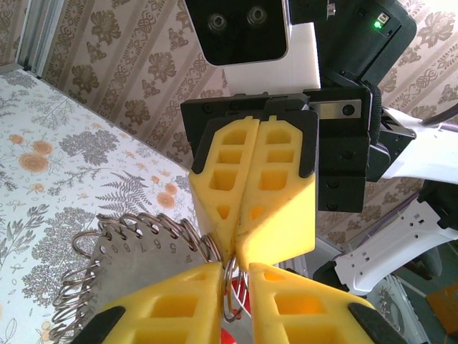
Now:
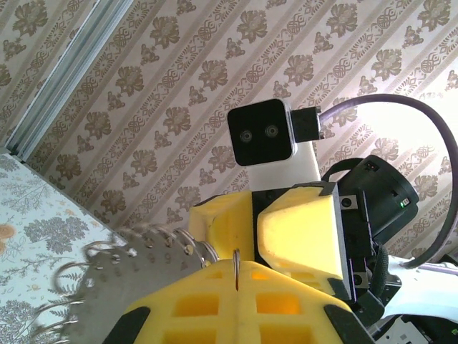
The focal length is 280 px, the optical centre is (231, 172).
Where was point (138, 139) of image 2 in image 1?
[151, 40]
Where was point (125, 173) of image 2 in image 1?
[144, 80]
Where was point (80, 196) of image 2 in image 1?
[103, 109]
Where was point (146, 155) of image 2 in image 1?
[162, 58]
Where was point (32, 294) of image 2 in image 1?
[83, 202]
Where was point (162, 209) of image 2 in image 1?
hidden
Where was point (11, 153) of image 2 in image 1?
[25, 69]
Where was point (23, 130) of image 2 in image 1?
[28, 41]
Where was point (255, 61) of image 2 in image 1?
out of view
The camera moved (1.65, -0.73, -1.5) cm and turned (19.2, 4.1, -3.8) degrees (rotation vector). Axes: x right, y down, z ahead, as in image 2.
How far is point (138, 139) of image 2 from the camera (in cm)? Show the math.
In image 1: (151, 40)
Lens distortion: small
With the camera's turn undone = (151, 40) rotated by (-19.2, -4.1, 3.8) degrees = (143, 136)
Shift in x = 143 - 138 = 5 px, too small to triangulate
Estimated depth ≈ 67.5 cm
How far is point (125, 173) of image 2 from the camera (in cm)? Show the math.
In image 1: (144, 80)
Lens distortion: small
With the camera's turn undone = (144, 80) rotated by (-19.2, -4.1, 3.8) degrees = (130, 170)
Shift in x = 130 - 125 = 5 px, too small to triangulate
Estimated depth ≈ 69.6 cm
